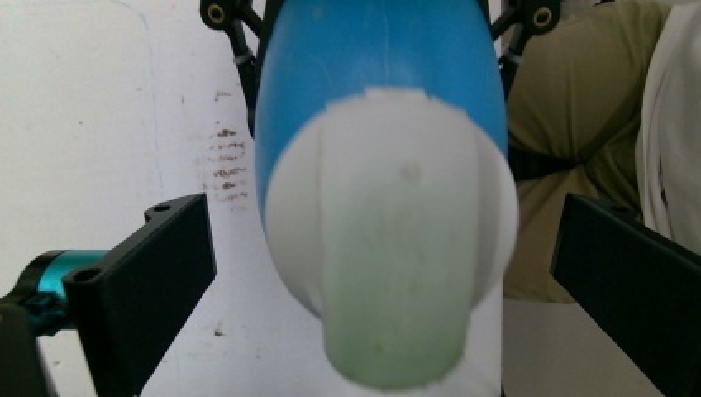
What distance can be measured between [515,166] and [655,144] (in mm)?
174

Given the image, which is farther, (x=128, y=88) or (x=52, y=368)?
(x=52, y=368)

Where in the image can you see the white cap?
(394, 248)

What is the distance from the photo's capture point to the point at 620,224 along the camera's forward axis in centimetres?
7.8

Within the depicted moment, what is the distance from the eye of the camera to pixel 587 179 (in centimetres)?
45.1

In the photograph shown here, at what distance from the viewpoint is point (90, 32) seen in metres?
0.307

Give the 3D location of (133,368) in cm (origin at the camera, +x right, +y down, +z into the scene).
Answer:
(-4.0, 3.1, 6.6)

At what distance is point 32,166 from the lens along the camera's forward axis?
12.47 inches

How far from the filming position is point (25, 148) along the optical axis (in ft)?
1.035

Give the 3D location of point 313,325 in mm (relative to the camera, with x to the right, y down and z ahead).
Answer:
(-34, 114, 324)

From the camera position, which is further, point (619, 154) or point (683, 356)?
point (619, 154)

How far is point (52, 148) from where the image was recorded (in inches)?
12.41

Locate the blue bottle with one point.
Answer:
(381, 75)

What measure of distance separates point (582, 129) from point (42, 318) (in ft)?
1.676

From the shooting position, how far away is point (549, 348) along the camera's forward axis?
3.143ft

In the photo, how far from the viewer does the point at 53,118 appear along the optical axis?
0.313m

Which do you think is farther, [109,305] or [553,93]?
[553,93]

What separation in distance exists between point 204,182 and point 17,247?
183 mm

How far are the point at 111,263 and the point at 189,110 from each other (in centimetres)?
28.1
